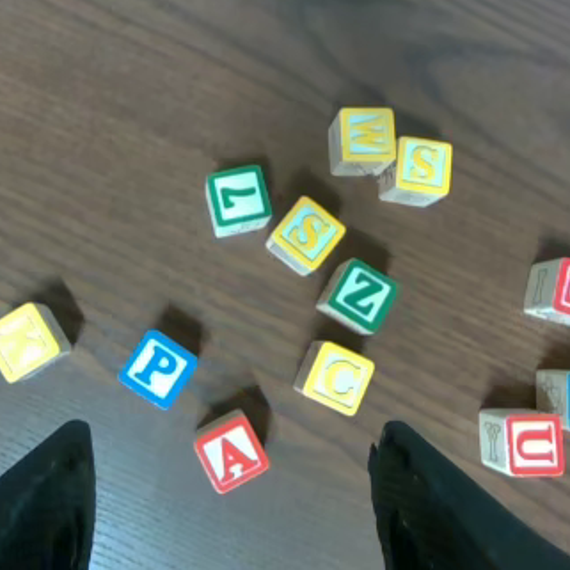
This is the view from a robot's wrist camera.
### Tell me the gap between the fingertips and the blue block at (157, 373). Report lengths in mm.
202 millimeters

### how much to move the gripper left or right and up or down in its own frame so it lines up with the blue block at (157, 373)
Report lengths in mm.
36 millimeters to the left and 112 millimeters down

